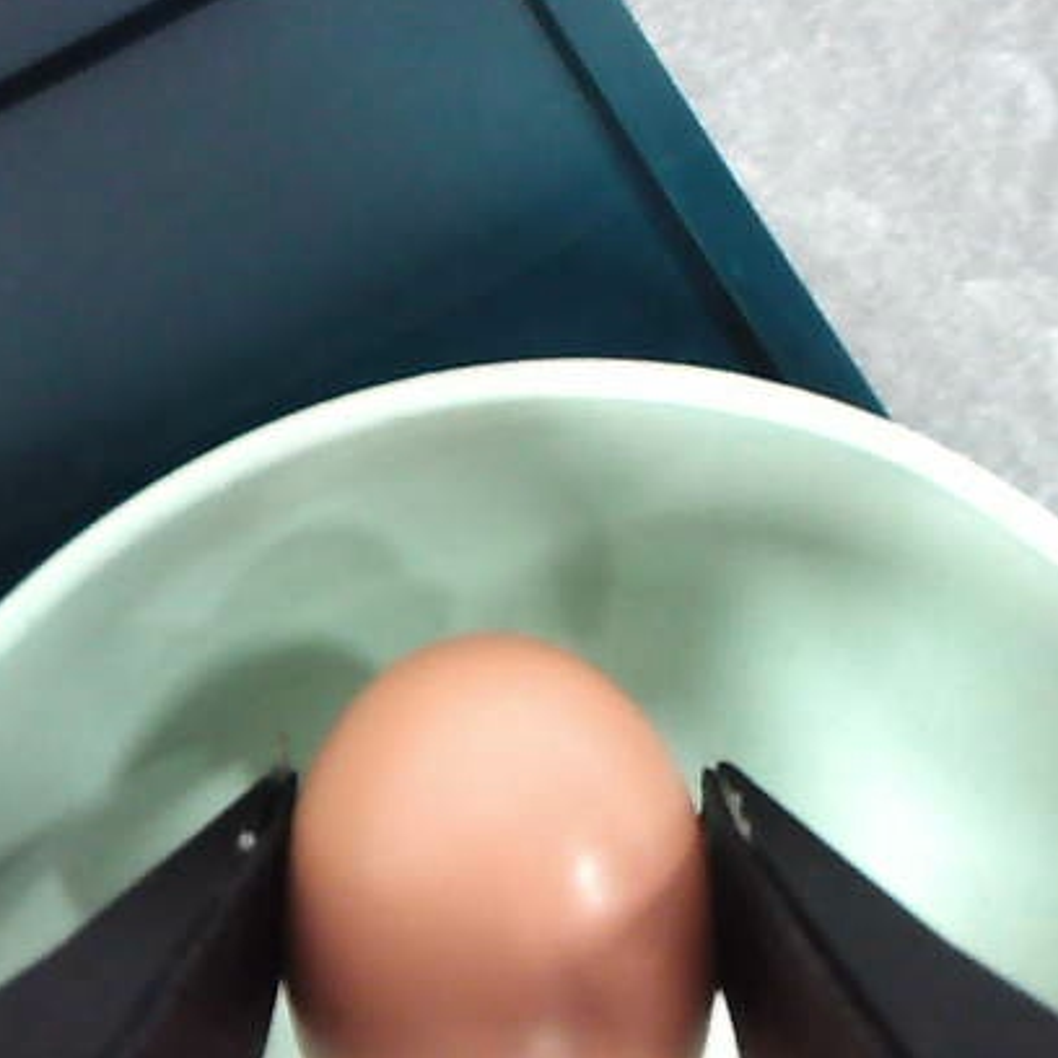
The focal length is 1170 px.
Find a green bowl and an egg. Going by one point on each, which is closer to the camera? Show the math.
Green bowl: at (836, 613), depth ≈ 12.7 cm
Egg: at (504, 965), depth ≈ 9.4 cm
Depths: 9.4 < 12.7
Closer to the camera: egg
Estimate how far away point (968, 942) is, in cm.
13.5
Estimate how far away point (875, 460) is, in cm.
10.3
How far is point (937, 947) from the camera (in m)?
0.09
